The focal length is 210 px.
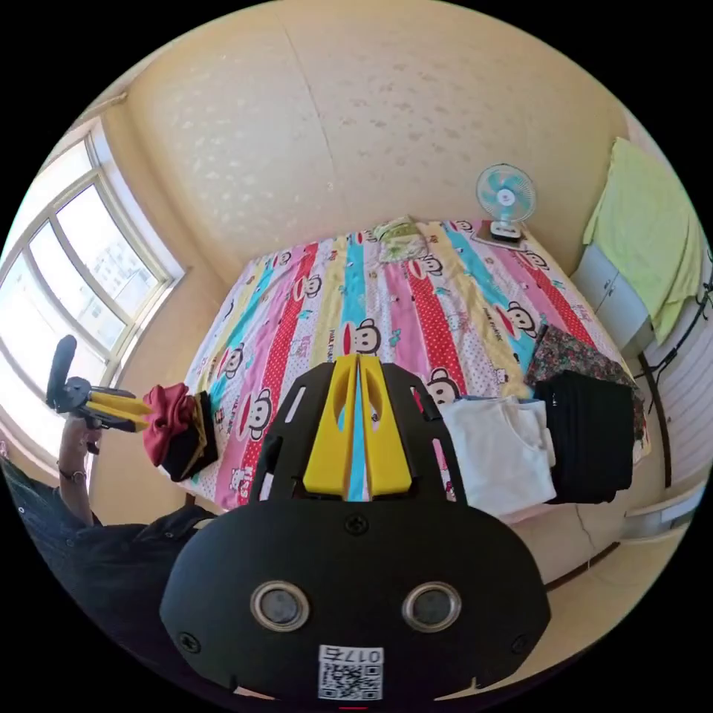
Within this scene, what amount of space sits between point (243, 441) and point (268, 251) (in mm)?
1587

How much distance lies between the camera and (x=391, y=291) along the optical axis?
36.58 inches

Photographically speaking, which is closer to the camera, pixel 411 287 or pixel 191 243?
pixel 411 287

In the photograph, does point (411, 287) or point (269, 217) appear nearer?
point (411, 287)

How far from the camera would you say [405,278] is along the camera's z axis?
0.97 metres

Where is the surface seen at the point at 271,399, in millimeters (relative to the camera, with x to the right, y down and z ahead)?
(-334, 132, 768)

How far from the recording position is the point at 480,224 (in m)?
1.11

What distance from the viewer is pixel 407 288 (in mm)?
918

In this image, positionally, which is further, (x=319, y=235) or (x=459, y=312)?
(x=319, y=235)

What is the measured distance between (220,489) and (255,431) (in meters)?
0.28

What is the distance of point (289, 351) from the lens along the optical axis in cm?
87.4

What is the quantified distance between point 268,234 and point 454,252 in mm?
1431

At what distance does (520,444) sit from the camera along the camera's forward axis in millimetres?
403

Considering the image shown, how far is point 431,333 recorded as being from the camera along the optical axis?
74.3 cm

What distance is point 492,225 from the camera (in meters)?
1.03

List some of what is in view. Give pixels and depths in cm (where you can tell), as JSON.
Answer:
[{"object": "folded white garment", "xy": [501, 449], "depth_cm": 41.4}, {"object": "cabinet", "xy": [621, 303]}, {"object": "small fan", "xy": [505, 197]}, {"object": "striped cartoon-print sheet", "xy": [371, 296], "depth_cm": 94.0}, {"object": "red garment", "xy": [169, 423]}, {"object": "black long pants", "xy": [590, 434]}]

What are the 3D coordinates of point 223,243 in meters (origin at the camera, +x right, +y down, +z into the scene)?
(-1.217, -1.113, 1.479)

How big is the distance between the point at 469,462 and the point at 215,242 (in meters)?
2.33
